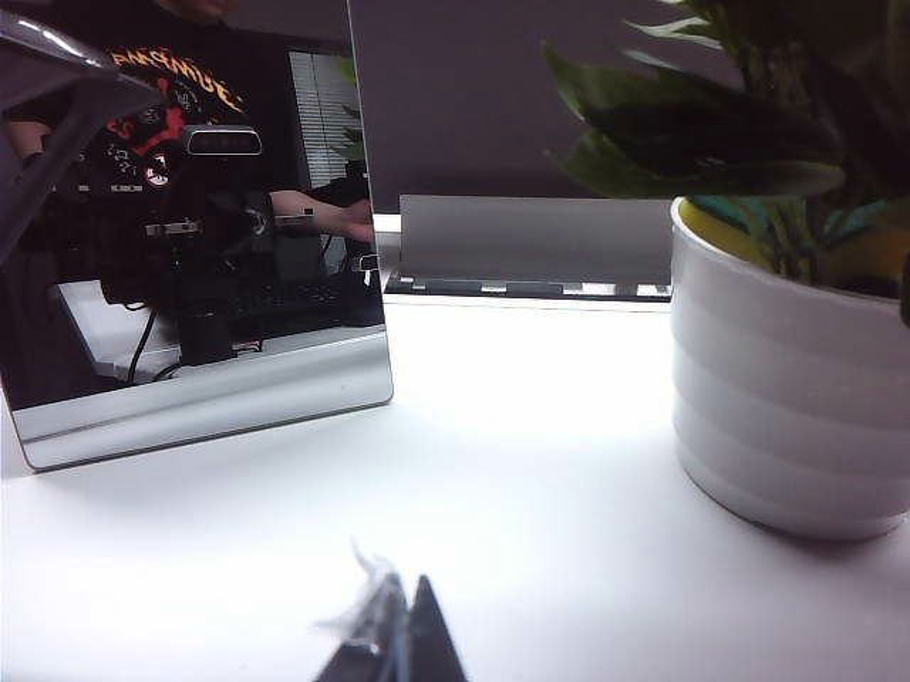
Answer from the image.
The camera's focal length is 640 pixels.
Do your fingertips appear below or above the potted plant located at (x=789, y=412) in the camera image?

Below.

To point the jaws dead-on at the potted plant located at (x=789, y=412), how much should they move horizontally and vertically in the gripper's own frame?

Right 139 millimeters; down 74 millimeters.

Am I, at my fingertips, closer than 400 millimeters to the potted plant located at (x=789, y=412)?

Yep.

